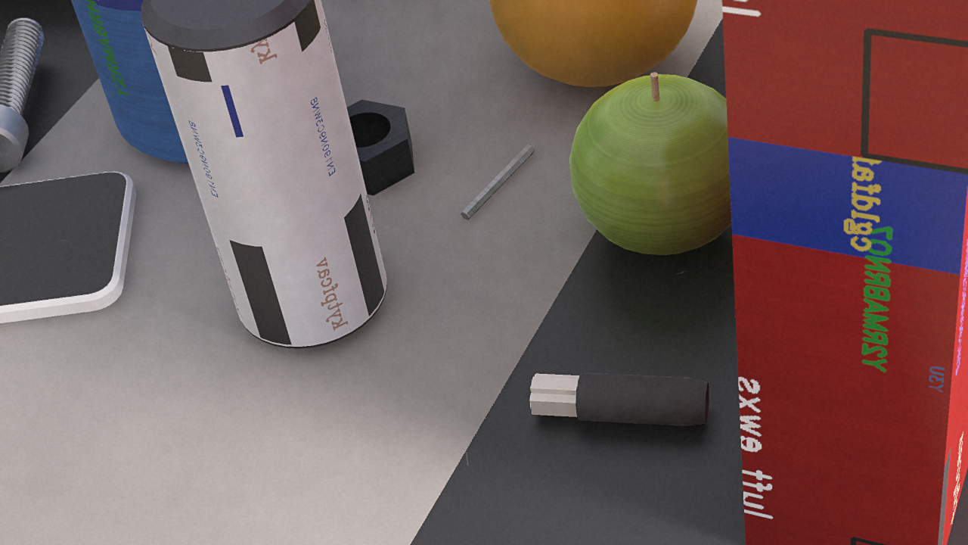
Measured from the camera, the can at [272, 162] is fifty-three centimetres away.
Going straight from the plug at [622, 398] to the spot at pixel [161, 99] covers twenty-two centimetres.
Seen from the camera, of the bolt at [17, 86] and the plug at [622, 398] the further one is the bolt.
